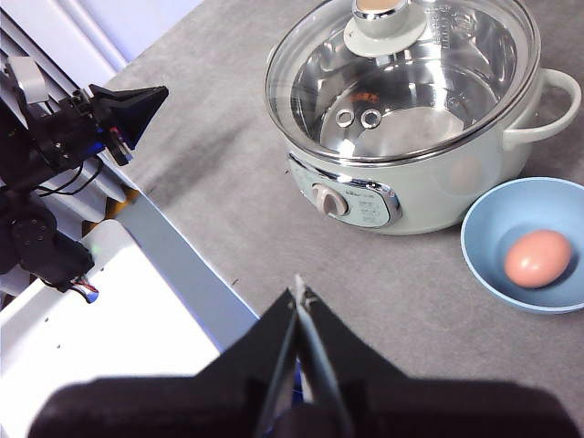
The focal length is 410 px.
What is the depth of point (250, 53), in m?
0.686
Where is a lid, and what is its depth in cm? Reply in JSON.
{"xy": [411, 77], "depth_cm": 45.5}
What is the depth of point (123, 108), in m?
0.454
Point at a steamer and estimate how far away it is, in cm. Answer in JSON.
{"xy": [429, 182], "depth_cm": 33.6}
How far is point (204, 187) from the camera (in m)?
0.562
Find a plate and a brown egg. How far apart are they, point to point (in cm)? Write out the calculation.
Plate: at (497, 237), depth ≈ 38.4 cm
Brown egg: at (538, 258), depth ≈ 34.0 cm
Difference across the image ≈ 1.9 cm
Depth difference = 38.4 − 34.0 = 4.4 cm
Straight-line distance = √(difference across the image² + depth difference²) = √(1.9² + 4.4²) = 4.8 cm
